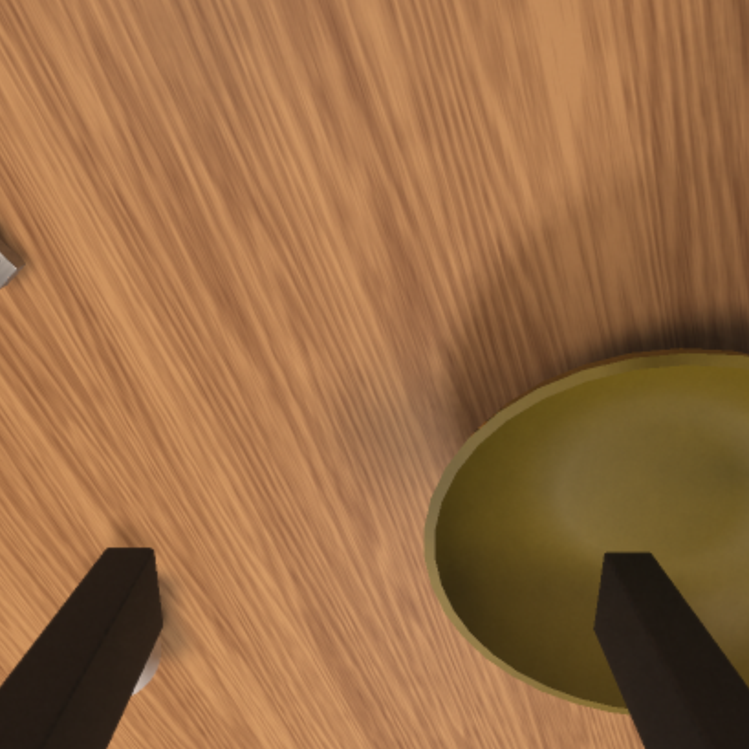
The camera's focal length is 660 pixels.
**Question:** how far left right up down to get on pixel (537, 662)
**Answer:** 4.9 cm right / 6.6 cm down.

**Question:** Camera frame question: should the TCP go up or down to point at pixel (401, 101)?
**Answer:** Up.

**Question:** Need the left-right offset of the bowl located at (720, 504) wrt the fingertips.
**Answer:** 9.9 cm right.

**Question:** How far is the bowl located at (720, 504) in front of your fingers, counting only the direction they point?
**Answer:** 5.5 cm.

